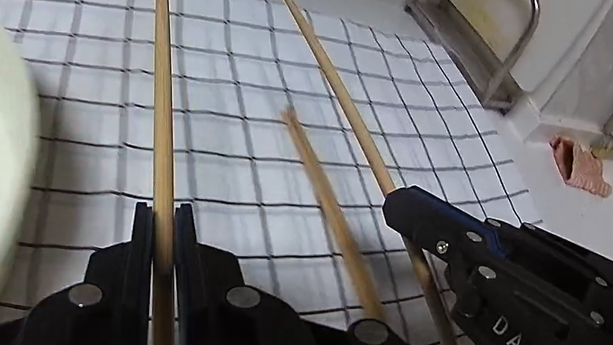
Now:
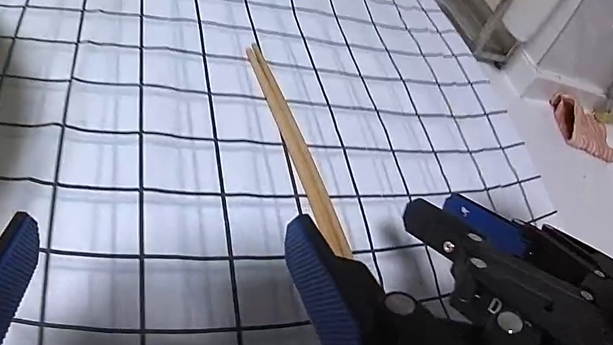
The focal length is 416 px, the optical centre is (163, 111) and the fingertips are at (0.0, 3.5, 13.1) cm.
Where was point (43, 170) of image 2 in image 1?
[104, 238]
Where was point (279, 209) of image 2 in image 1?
[318, 269]
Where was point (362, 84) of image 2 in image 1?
[385, 142]
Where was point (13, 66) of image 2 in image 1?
[63, 129]
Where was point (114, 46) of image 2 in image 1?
[160, 109]
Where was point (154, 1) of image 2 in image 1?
[193, 60]
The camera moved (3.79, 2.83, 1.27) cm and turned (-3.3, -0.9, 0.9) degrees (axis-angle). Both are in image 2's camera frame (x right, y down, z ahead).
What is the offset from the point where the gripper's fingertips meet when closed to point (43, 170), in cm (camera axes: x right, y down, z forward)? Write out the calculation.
In image 1: (104, 238)
Lens distortion: small
Corrected for the turn = (104, 238) rotated by (3.3, 0.9, -0.9) degrees = (113, 213)
Parallax in x = 113 - 43 = 70 px
Pixels from centre = 113 - 163 = -50 px
Depth = (focal length × move right - pixels from centre × move ahead) / parallax = (416 × 3.79 - (-50) × 1.27) / 70 = (1576.64 - (-63.5)) / 70 = 1640.14 / 70 = 23.4 cm
Right of the camera ≈ -7.0 cm
Down from the camera ≈ 3.4 cm
From the fingertips = (right, down, depth) - fingertips = (-7.0, 3.4, 23.4) - (0.0, 3.5, 13.1) = (-7.0, -0.1, 10.3) cm
Between the fingers? no
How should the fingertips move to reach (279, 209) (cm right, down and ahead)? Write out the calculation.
In image 1: (318, 269)
Lens distortion: too large to triangulate
Depth by eye ≈ 23.2 cm
Right of the camera ≈ 6.8 cm
Down from the camera ≈ 5.8 cm
From the fingertips = (right, down, depth) - fingertips = (6.8, 5.8, 23.2) - (0.0, 3.5, 13.1) = (6.8, 2.3, 10.1) cm
Between the fingers? no
